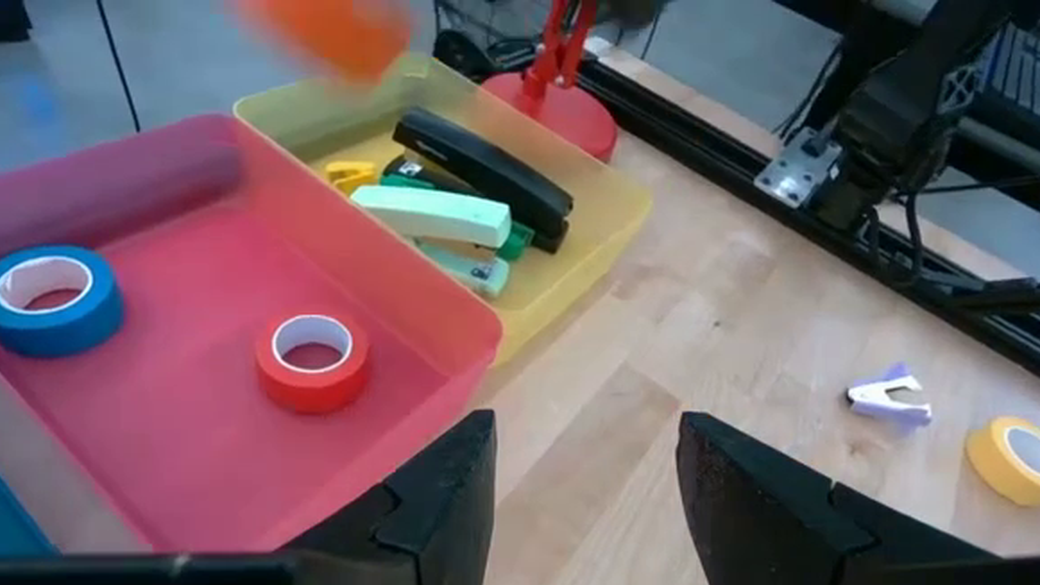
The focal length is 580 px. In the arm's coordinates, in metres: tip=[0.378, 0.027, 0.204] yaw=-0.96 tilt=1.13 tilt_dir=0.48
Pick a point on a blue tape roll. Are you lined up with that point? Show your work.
Blue tape roll: pixel (51, 296)
Going straight down, the gripper lands: below the picture
Offset right in the picture ≈ -0.238 m
Offset up in the picture ≈ 0.176 m
Picture right, in the arm's axes = (cos(yaw), sin(yaw)) = (cos(-0.96), sin(-0.96)) = (0.574, -0.819)
Picture up, in the arm's axes = (-sin(yaw), cos(yaw)) = (0.819, 0.574)
Move = offset right · picture right + offset up · picture up = -0.238 · (0.574, -0.819) + 0.176 · (0.819, 0.574) = (0.008, 0.296) m
New position = tip + move = (0.378, 0.027) + (0.008, 0.296) = (0.386, 0.323) m
Distance to move = √(0.008² + 0.296²) = 0.296 m
Lined up (within 0.02 m)? 0.296 ≥ 0.02, so no
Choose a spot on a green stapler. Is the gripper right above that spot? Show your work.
Green stapler: pixel (439, 215)
Going straight down, the gripper lands: below the picture
Offset right in the picture ≈ -0.032 m
Offset up in the picture ≈ 0.257 m
Picture right, in the arm's axes = (cos(yaw), sin(yaw)) = (cos(-0.96), sin(-0.96)) = (0.574, -0.819)
Picture up, in the arm's axes = (-sin(yaw), cos(yaw)) = (0.819, 0.574)
Move = offset right · picture right + offset up · picture up = -0.032 · (0.574, -0.819) + 0.257 · (0.819, 0.574) = (0.192, 0.174) m
New position = tip + move = (0.378, 0.027) + (0.192, 0.174) = (0.570, 0.201) m
Distance to move = √(0.192² + 0.174²) = 0.259 m
Lined up (within 0.02 m)? 0.259 ≥ 0.02, so no
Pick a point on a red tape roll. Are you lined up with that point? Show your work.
Red tape roll: pixel (314, 360)
Going straight down, the gripper lands: below the picture
Offset right in the picture ≈ -0.088 m
Offset up in the picture ≈ 0.164 m
Picture right, in the arm's axes = (cos(yaw), sin(yaw)) = (cos(-0.96), sin(-0.96)) = (0.574, -0.819)
Picture up, in the arm's axes = (-sin(yaw), cos(yaw)) = (0.819, 0.574)
Move = offset right · picture right + offset up · picture up = -0.088 · (0.574, -0.819) + 0.164 · (0.819, 0.574) = (0.084, 0.166) m
New position = tip + move = (0.378, 0.027) + (0.084, 0.166) = (0.462, 0.193) m
Distance to move = √(0.084² + 0.166²) = 0.186 m
Lined up (within 0.02 m)? 0.186 ≥ 0.02, so no
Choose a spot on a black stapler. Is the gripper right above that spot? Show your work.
Black stapler: pixel (491, 165)
Going straight down, the gripper lands: below the picture
Offset right in the picture ≈ -0.002 m
Offset up in the picture ≈ 0.329 m
Picture right, in the arm's axes = (cos(yaw), sin(yaw)) = (cos(-0.96), sin(-0.96)) = (0.574, -0.819)
Picture up, in the arm's axes = (-sin(yaw), cos(yaw)) = (0.819, 0.574)
Move = offset right · picture right + offset up · picture up = -0.002 · (0.574, -0.819) + 0.329 · (0.819, 0.574) = (0.268, 0.190) m
New position = tip + move = (0.378, 0.027) + (0.268, 0.190) = (0.646, 0.217) m
Distance to move = √(0.268² + 0.190²) = 0.329 m
Lined up (within 0.02 m)? 0.329 ≥ 0.02, so no
